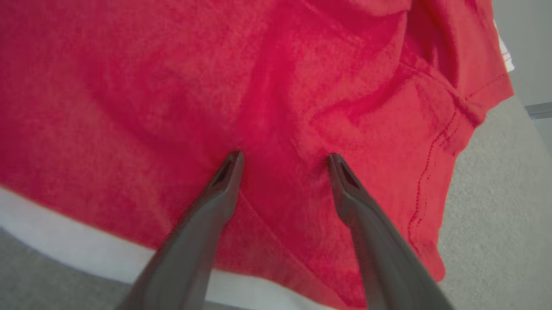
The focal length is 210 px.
<question>Find the distance between the surface at column 479, row 296 and the camera. Use inches. Digits only.</question>
<answer>4.8</answer>
<question>How far away from the viewer does the surface at column 500, row 270 sit (inches)? Digits only.</question>
<answer>5.1</answer>
<question>the camera and the surface at column 506, row 183 more than 2in apart?</question>
<answer>yep</answer>
